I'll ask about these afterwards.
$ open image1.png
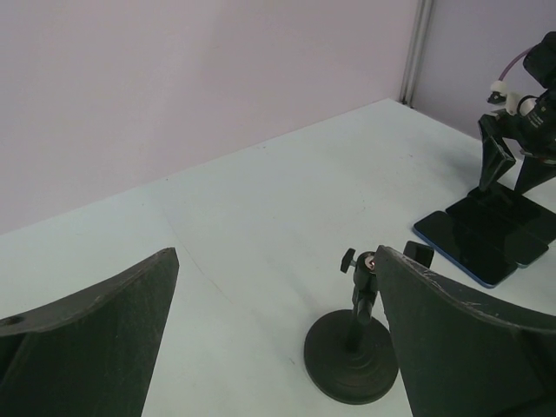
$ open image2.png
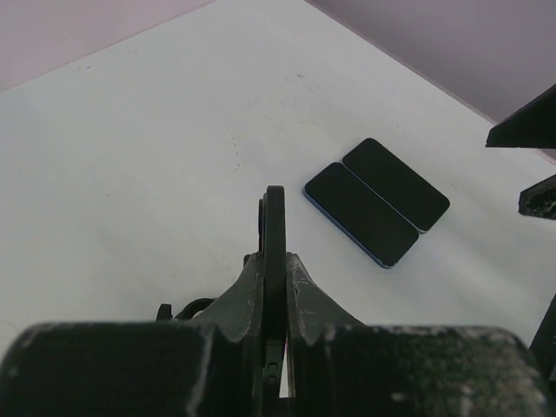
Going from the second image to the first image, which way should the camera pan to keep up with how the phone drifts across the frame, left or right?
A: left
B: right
B
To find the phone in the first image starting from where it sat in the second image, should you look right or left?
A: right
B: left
A
